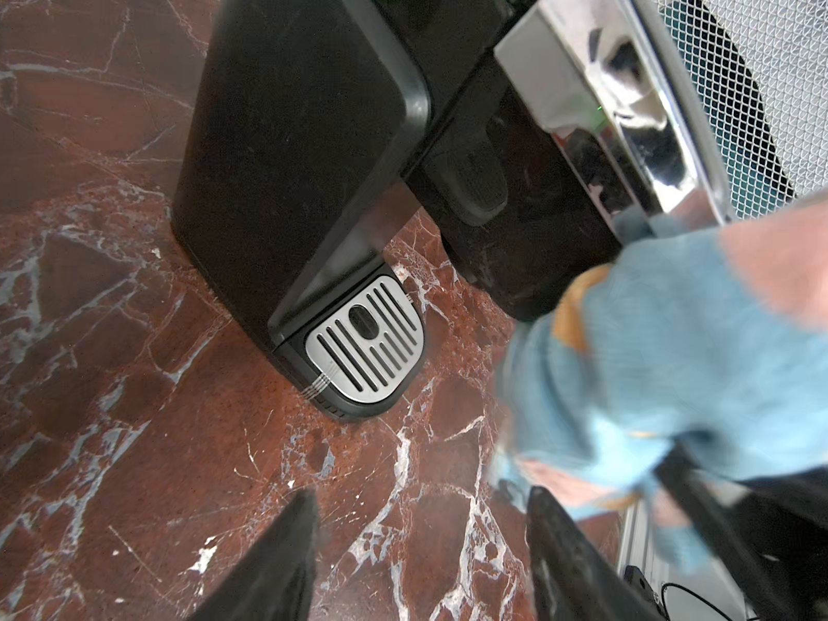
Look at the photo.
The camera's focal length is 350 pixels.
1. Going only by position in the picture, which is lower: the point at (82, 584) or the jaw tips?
the point at (82, 584)
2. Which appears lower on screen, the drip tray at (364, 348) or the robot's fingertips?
the robot's fingertips
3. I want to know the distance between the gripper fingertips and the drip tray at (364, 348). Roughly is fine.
roughly 7 inches
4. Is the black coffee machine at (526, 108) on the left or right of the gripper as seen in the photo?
right
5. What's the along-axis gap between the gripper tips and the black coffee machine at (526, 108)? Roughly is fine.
roughly 2 inches
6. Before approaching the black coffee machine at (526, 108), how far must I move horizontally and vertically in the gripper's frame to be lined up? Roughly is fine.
1 inch right and 4 inches up
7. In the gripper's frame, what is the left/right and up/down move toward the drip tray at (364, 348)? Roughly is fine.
2 inches left; 2 inches down
